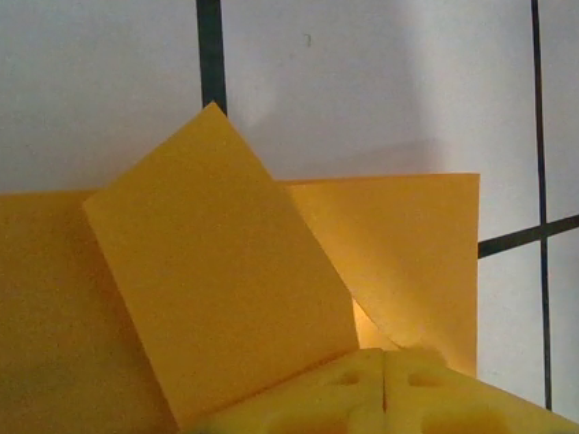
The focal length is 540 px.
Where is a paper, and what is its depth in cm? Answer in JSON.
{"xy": [207, 262], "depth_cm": 6.9}
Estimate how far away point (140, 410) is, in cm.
7.0
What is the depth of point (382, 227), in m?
0.09
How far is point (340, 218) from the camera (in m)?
0.09
